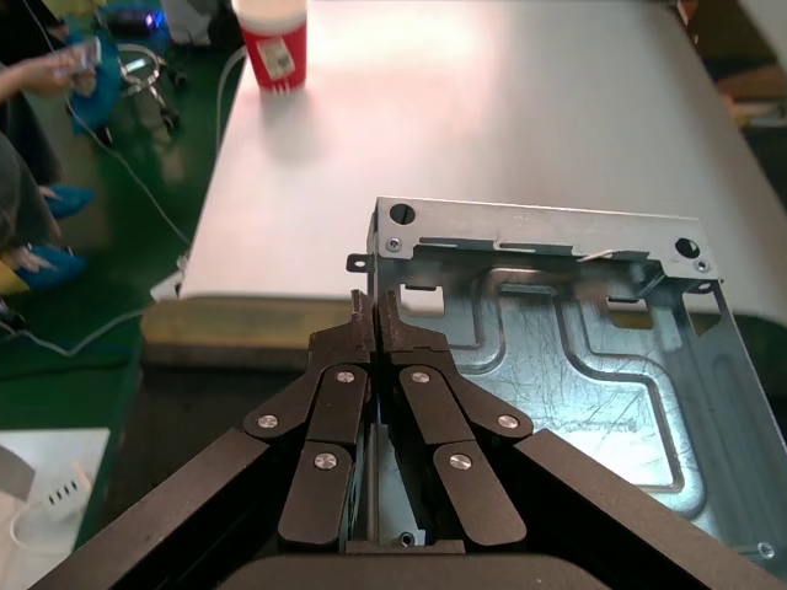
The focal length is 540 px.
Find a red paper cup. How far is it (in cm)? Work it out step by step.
Location: (285, 31)
Opposite edges: (246, 46), (305, 46)
Size in the image = 305 - 246 = 59 px
Physical size ≈ 6.8 cm
Distance = focal length · physical size / size in the image = 540 · 6.8 / 59 = 62.2 cm
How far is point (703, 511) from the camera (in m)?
0.150
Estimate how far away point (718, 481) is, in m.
0.153
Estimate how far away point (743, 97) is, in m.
0.577
